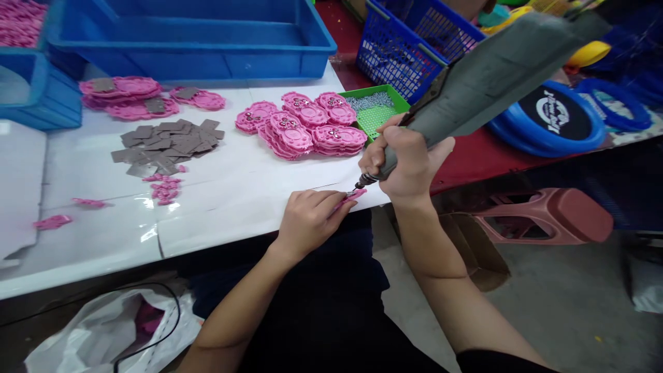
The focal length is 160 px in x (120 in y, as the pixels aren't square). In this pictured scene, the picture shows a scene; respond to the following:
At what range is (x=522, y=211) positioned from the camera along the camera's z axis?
0.804 meters

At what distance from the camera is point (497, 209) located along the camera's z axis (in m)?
0.857

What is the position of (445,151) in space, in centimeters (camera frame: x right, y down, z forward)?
(11.4, -4.4, 15.4)

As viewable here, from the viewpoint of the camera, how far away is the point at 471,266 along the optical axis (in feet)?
3.311

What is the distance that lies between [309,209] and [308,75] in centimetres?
40.4

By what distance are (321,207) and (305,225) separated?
0.036 meters

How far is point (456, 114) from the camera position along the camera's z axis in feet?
0.357

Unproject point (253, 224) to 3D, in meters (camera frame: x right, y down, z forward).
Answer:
(-0.110, 0.077, 0.256)

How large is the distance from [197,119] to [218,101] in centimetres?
6.3

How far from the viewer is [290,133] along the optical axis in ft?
0.924

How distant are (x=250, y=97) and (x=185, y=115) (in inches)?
5.12

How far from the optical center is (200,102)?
0.307m

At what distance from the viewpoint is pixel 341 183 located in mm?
294

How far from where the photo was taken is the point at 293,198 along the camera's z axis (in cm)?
25.0

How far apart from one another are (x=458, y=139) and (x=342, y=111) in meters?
0.317

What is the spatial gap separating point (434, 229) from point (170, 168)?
41.0 centimetres

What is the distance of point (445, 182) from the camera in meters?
0.349

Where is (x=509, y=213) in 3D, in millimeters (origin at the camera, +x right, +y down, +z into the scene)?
(938, 178, 829)
